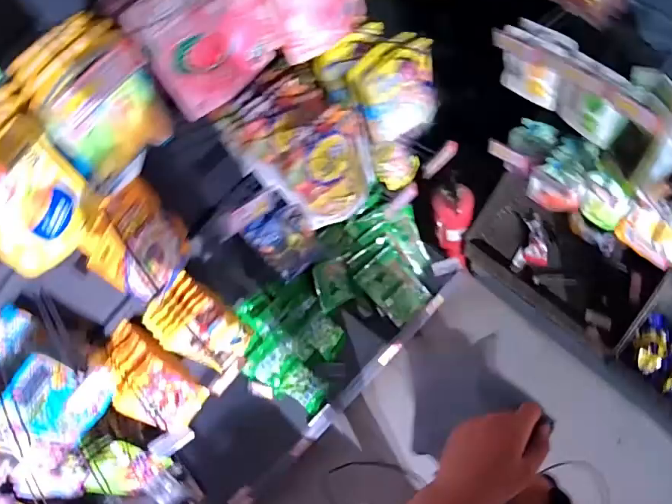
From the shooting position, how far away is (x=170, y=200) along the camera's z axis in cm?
96.2

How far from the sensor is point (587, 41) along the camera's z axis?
2.512 ft

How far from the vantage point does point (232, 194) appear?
3.680ft

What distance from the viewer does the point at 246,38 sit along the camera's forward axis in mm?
692

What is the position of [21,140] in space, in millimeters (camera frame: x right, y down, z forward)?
(-421, -155, 510)

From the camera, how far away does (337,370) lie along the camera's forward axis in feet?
4.82

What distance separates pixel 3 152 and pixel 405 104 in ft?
2.42

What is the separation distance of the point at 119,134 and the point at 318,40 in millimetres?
338

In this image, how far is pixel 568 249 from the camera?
1.46 metres

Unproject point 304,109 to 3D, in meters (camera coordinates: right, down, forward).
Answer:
(-0.065, -0.283, 0.902)

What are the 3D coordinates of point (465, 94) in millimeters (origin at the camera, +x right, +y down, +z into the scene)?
(501, -628, 1722)

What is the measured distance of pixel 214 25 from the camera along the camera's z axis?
0.63 m

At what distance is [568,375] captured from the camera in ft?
4.52

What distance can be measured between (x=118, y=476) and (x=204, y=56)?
0.98 m

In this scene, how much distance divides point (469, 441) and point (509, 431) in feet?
0.12

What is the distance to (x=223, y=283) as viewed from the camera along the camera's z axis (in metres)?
1.36
